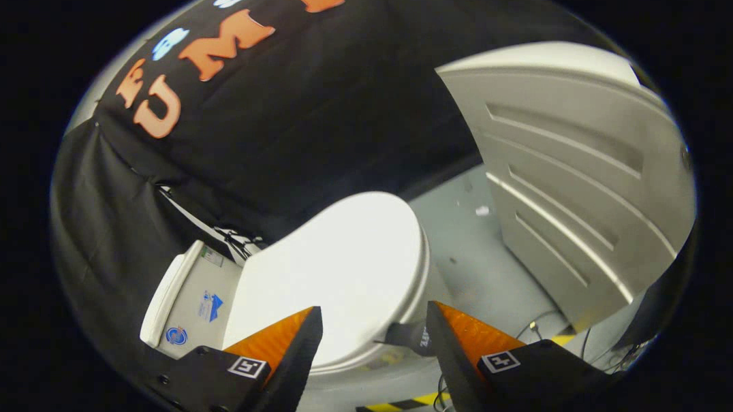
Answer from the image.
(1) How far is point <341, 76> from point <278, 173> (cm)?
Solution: 65.5
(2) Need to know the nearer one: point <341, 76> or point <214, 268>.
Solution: point <214, 268>
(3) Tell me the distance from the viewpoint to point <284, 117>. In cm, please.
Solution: 93.0
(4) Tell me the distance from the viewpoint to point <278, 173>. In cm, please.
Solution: 109.6
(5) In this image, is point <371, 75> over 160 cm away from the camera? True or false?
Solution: False
